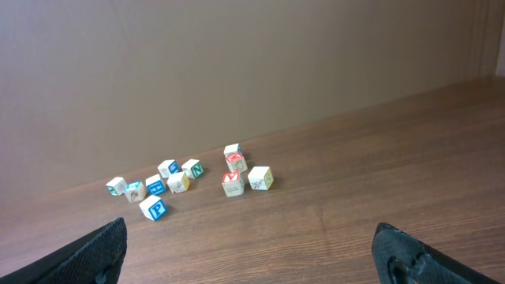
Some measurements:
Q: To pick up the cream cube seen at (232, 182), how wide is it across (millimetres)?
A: Looks like 37 millimetres.
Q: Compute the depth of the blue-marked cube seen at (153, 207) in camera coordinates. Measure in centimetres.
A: 44.7 centimetres from the camera.
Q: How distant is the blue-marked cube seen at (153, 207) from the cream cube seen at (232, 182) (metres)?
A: approx 0.146 metres
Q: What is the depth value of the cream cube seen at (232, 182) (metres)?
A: It's about 0.440 metres away.
